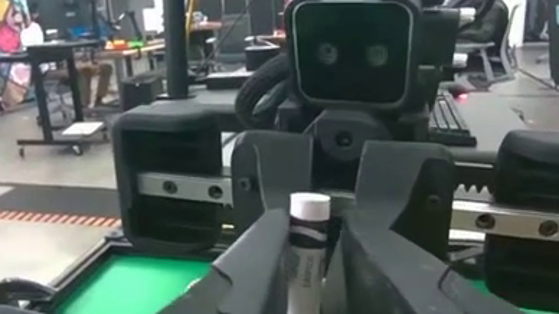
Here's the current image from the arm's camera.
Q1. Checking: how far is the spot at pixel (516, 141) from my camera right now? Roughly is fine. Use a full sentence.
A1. The distance from the camera to the spot at pixel (516, 141) comes out to 16 centimeters.

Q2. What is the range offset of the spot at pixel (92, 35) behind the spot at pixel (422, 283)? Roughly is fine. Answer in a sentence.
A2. The distance from the camera to the spot at pixel (92, 35) minus the distance to the spot at pixel (422, 283) comes out to 412 centimeters.

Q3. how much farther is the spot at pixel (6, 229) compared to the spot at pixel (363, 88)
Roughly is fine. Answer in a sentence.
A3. The spot at pixel (6, 229) sits deeper in the scene than the spot at pixel (363, 88), by 256 centimeters.

